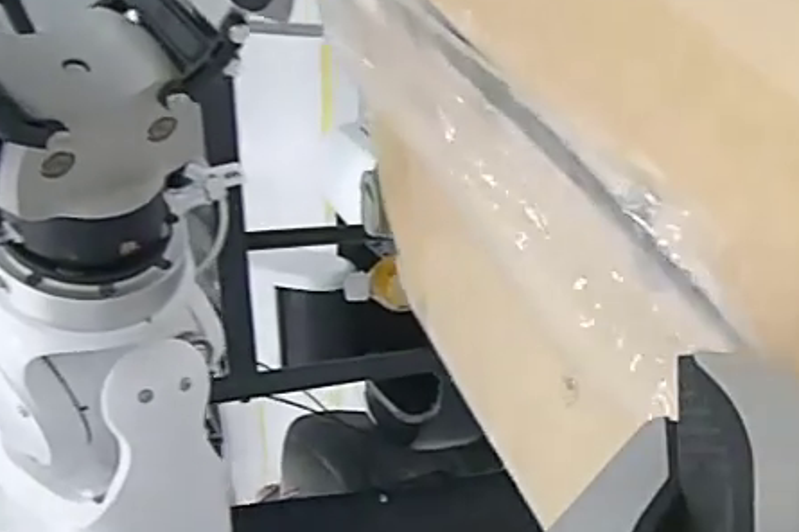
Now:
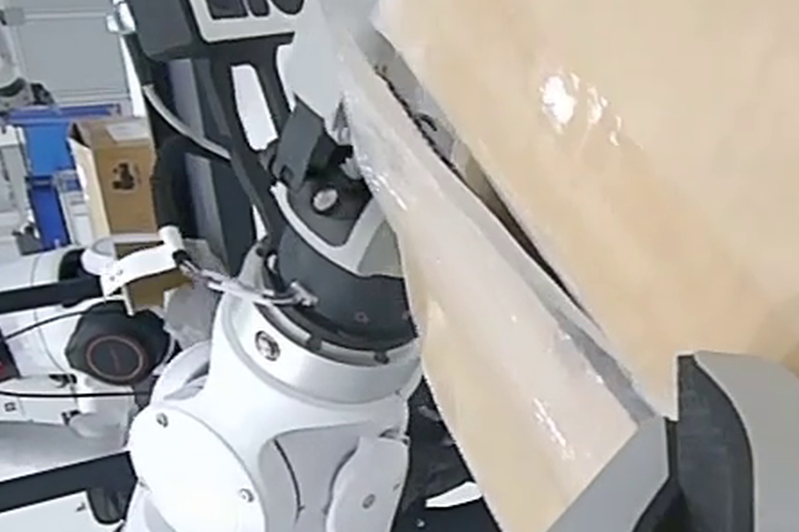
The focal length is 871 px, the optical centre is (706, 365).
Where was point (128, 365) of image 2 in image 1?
hidden
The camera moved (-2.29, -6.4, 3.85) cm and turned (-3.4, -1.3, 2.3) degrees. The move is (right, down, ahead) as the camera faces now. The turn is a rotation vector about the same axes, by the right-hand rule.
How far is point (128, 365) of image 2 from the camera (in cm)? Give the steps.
Same point in image 1: hidden, so can't triangulate
Depth ≈ 117.0 cm
